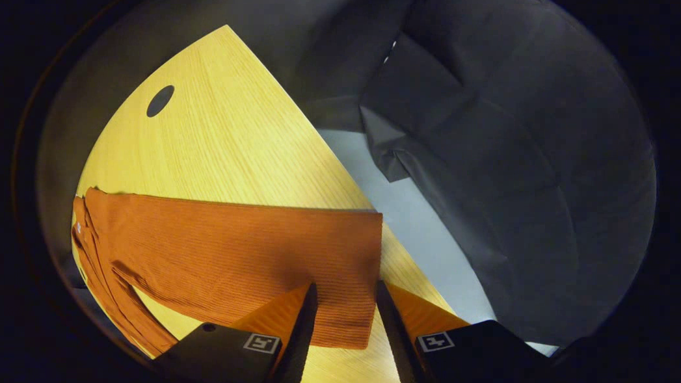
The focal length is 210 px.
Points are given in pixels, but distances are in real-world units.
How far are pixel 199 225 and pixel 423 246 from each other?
0.967m

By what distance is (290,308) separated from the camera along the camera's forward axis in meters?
0.101

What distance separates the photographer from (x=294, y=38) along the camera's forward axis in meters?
0.318

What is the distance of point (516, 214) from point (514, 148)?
0.802 ft

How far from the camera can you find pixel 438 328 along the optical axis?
0.235 feet

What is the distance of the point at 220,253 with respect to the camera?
0.150 metres

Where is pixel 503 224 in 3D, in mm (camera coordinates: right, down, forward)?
(547, 128, 543)

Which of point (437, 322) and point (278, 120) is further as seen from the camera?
point (278, 120)

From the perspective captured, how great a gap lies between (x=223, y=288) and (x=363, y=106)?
822 millimetres

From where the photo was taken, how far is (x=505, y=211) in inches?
20.01

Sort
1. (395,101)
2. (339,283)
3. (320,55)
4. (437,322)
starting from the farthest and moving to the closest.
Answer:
(395,101), (320,55), (339,283), (437,322)

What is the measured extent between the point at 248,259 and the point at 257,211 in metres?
0.045

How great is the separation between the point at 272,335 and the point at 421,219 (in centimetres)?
95.6

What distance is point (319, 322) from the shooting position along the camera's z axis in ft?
0.439

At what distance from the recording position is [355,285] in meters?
0.141

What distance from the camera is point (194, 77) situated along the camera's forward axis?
7.19 inches

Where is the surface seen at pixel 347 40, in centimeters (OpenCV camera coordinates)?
(1.2, -40.9, 37.8)

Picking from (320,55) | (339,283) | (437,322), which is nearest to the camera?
(437,322)

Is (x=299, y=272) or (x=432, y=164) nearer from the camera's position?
(x=299, y=272)

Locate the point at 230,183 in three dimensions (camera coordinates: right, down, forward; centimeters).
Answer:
(-9.4, -0.8, 16.2)

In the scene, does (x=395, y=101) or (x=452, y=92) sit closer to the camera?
(x=452, y=92)

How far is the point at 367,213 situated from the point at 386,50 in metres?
0.566

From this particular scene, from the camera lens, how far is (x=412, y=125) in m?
0.662
